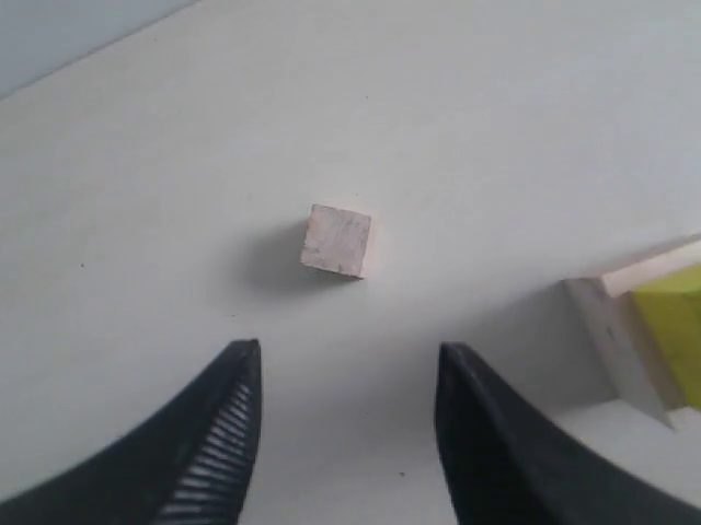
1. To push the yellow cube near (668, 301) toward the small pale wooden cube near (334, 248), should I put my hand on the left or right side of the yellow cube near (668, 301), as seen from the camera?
Right
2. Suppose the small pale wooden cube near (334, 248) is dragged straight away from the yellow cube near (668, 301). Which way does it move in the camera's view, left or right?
Left
